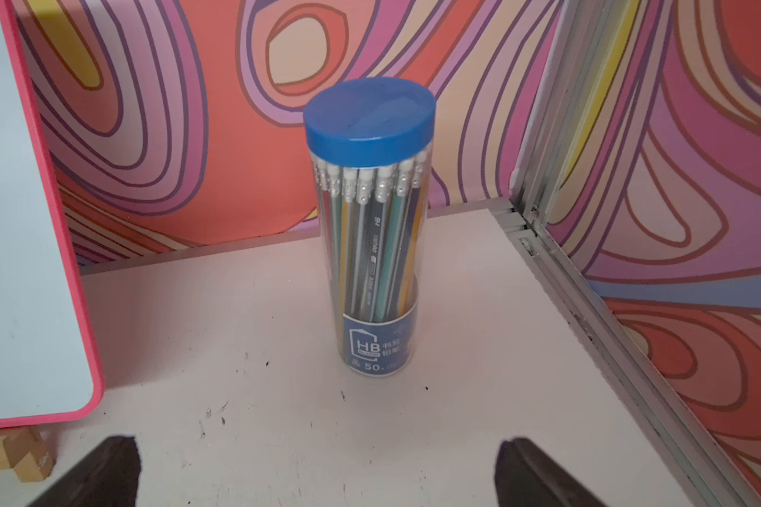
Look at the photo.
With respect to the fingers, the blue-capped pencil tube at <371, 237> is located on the right.
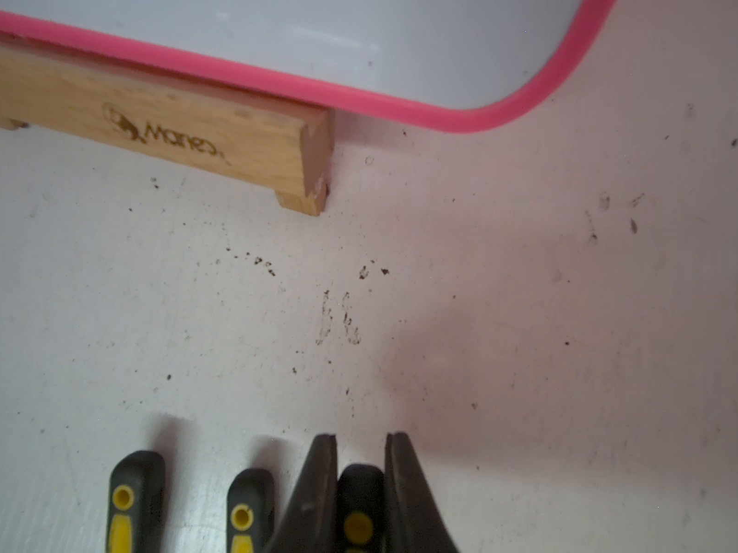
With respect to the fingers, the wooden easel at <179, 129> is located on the left.
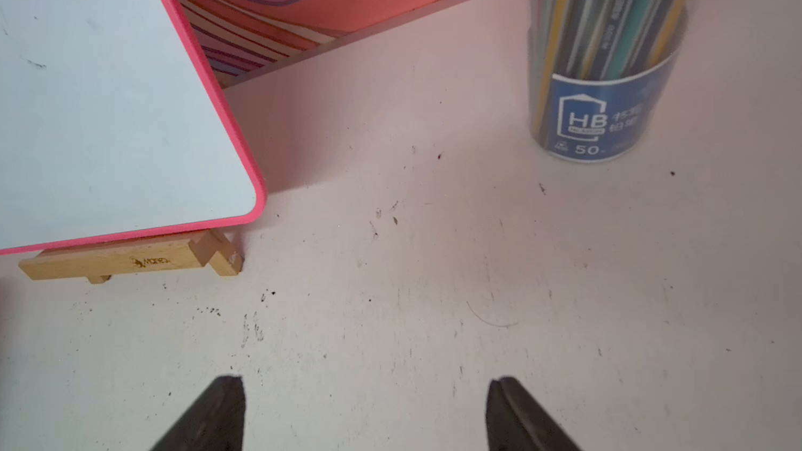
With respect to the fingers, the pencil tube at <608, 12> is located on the right.
